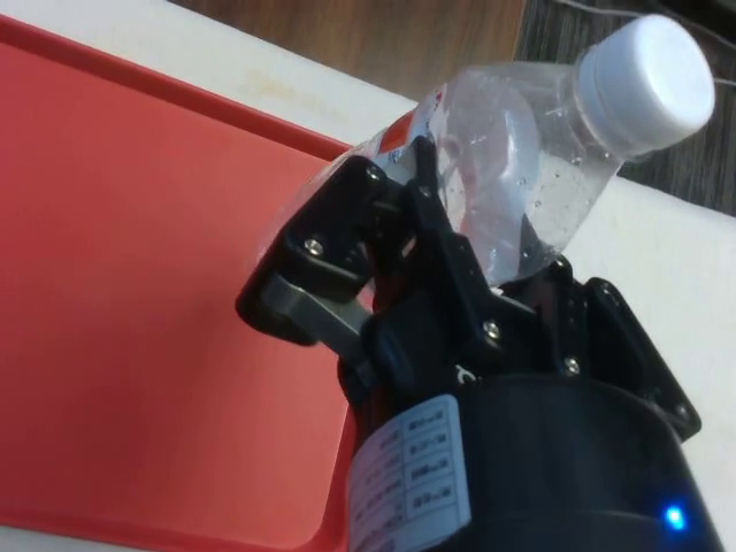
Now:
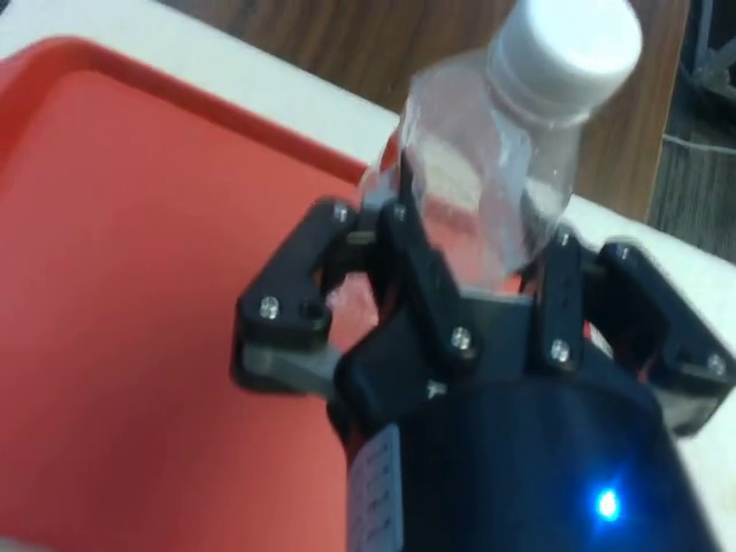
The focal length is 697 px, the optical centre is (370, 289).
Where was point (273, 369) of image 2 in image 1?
moved
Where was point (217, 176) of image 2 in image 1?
[43, 116]
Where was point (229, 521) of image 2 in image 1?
[88, 458]
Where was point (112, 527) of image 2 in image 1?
out of view
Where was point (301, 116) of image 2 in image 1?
[132, 42]
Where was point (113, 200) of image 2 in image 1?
out of view
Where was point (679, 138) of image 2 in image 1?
[580, 3]
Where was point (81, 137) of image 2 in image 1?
out of view
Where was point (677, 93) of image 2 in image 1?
out of view
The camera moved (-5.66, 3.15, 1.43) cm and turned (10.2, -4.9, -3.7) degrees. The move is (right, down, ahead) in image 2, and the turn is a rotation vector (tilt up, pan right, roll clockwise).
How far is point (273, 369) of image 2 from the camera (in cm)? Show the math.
In image 1: it moved, so can't triangulate
Depth by eye ≈ 15.7 cm
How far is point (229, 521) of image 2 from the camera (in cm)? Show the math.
In image 1: (88, 458)
Lens distortion: small
With the camera's turn undone = (88, 458) rotated by (-10.2, 4.9, 3.7) degrees = (127, 571)
Disparity in x = 127 - 229 = -102 px
Pixels from centre = 127 - 370 = -243 px
Depth = (focal length * move right - pixels from centre * move ahead) / disparity = (697 * (-5.66) - (-243) * 1.43) / (-102) = (-3945.02 - (-347.49)) / (-102) = -3597.53 / (-102) = 35.3 cm
